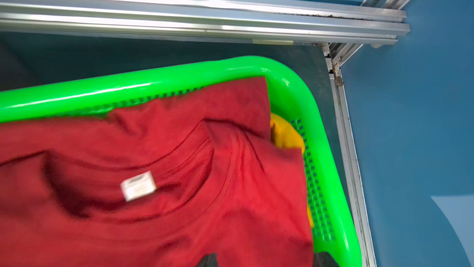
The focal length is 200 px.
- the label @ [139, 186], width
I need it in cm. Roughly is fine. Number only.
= 2
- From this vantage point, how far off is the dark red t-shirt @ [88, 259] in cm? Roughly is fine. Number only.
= 18
